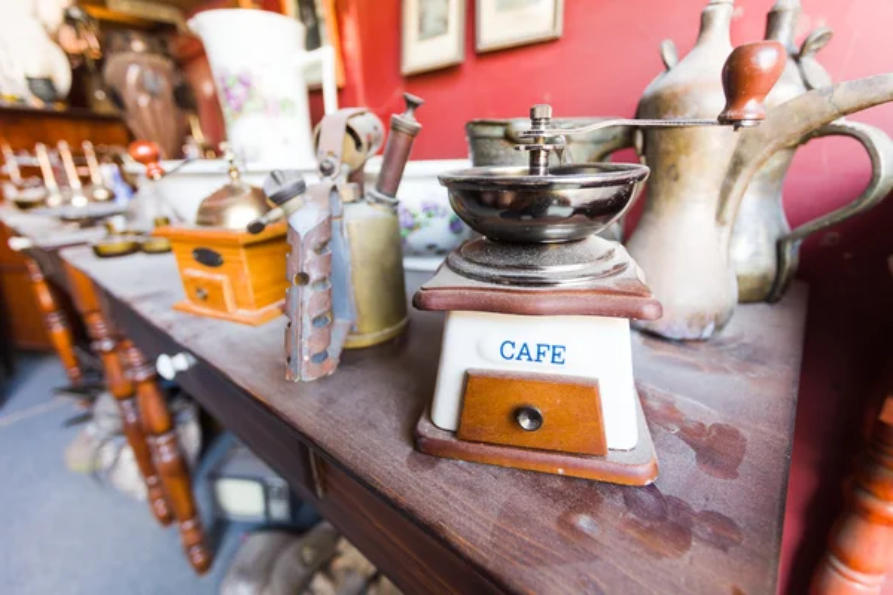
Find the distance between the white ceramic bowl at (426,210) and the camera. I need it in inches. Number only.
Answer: 22.9
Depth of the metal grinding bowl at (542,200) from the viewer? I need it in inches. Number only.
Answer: 10.9
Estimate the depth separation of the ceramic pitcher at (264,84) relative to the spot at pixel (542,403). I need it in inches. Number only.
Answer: 15.2
